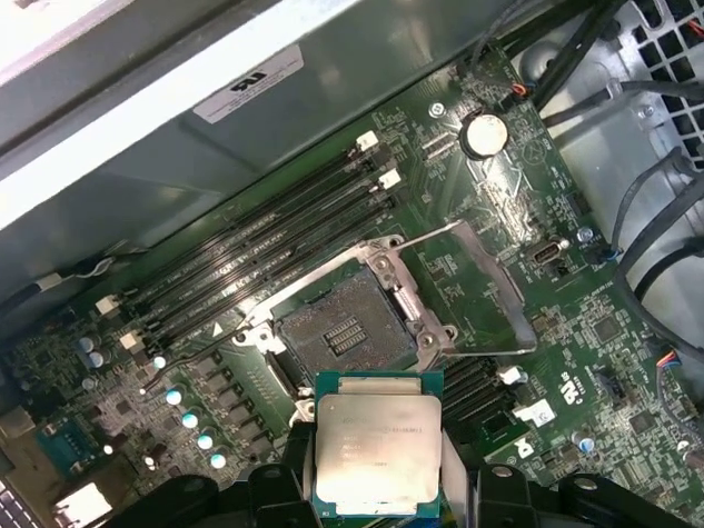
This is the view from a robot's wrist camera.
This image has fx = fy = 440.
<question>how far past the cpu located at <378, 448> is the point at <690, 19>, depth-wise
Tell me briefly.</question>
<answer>5.0 centimeters, approximately.</answer>
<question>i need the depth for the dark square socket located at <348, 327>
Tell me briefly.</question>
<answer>The depth is 23.0 centimeters.</answer>
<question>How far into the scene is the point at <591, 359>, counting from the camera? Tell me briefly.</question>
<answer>It's roughly 23.8 centimeters from the lens.</answer>
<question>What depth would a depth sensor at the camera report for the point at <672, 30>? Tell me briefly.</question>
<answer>Roughly 20.8 centimeters.</answer>
